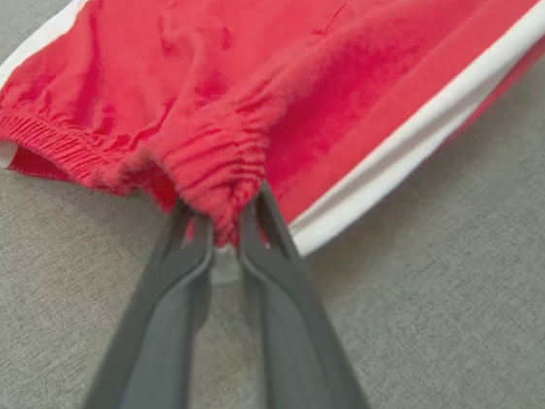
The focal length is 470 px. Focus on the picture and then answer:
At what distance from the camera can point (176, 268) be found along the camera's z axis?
78 millimetres

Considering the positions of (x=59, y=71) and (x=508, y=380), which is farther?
(x=59, y=71)

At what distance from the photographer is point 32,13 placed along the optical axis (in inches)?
12.68

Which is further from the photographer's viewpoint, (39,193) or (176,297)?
(39,193)

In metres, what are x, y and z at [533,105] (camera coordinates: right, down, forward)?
(0.147, -0.057, 0.283)

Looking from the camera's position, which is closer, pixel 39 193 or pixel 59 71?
pixel 39 193

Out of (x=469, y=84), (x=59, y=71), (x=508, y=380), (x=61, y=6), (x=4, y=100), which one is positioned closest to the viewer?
(x=469, y=84)

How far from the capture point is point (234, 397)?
0.587 ft

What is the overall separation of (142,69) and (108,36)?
0.142ft

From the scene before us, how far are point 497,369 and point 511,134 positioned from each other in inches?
5.10

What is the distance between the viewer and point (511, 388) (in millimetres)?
198

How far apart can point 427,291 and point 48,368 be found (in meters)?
0.16

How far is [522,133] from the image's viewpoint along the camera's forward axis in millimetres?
270

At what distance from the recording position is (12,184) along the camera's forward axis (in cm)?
21.9

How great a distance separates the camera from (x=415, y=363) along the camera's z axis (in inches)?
7.72

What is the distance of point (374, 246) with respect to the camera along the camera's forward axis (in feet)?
0.72

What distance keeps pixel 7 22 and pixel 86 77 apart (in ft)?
0.42

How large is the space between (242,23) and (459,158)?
0.16 m

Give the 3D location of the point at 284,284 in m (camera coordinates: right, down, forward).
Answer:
(0.002, 0.012, 0.077)

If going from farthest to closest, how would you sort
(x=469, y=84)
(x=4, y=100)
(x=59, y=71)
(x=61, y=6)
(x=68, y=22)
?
(x=61, y=6) → (x=68, y=22) → (x=59, y=71) → (x=4, y=100) → (x=469, y=84)

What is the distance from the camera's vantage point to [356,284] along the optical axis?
0.21 meters

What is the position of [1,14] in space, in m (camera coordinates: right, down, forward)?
(-0.204, -0.143, 0.324)

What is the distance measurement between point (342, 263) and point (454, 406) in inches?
2.59
